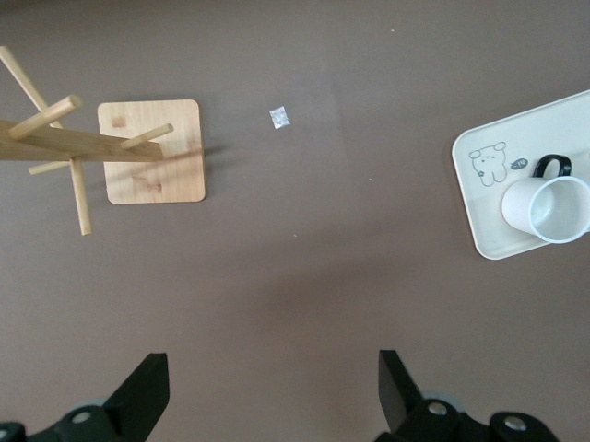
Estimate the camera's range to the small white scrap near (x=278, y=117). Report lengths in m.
0.565

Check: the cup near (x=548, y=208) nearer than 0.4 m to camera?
No

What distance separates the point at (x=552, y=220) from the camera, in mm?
572

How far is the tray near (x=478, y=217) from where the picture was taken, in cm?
58.3

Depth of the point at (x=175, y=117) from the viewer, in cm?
56.0

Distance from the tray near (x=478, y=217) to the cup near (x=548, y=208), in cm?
11.4

